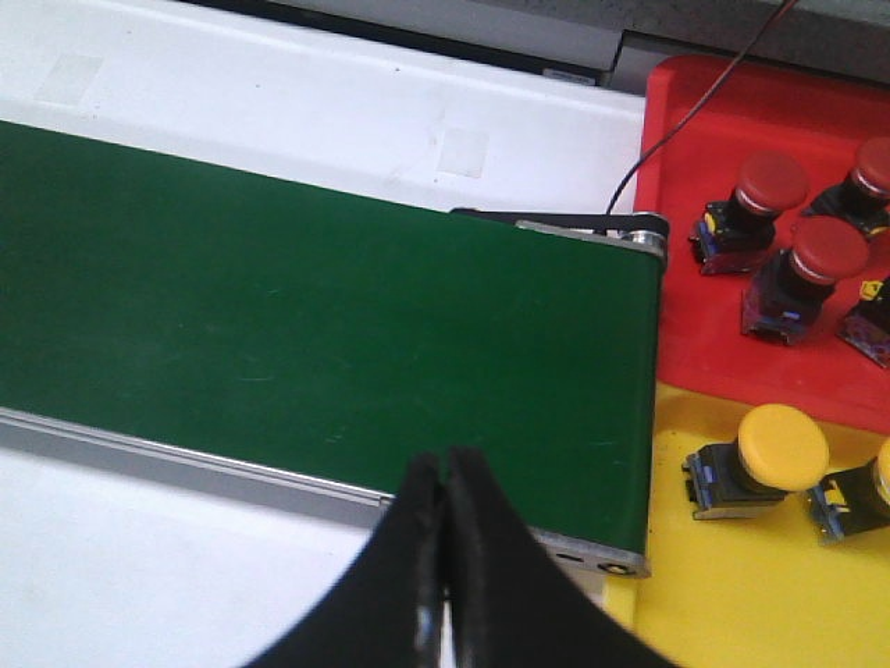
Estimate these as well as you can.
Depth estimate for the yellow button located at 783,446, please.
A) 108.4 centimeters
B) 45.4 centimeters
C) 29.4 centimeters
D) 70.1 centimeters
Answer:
C)
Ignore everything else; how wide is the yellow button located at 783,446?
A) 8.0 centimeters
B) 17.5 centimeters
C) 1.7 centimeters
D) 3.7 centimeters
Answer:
D)
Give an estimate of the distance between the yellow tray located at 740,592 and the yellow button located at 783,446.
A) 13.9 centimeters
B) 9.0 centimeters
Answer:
B)
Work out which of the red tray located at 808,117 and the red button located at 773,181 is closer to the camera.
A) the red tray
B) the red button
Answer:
B)
